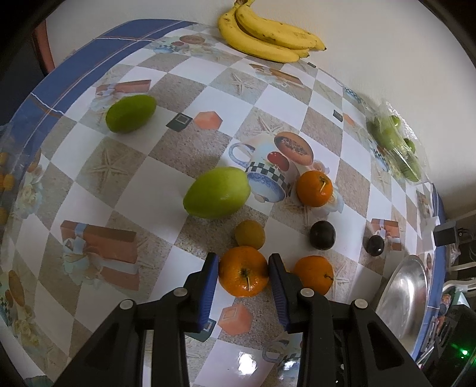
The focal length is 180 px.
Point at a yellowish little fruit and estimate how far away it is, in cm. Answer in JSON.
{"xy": [250, 234], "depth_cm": 14.4}
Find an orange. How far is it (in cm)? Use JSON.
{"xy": [244, 275], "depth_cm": 11.7}
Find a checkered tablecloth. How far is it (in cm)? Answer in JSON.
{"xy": [184, 167], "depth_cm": 16.5}
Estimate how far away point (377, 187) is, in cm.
22.9
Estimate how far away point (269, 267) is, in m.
0.12
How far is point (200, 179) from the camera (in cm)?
13.5
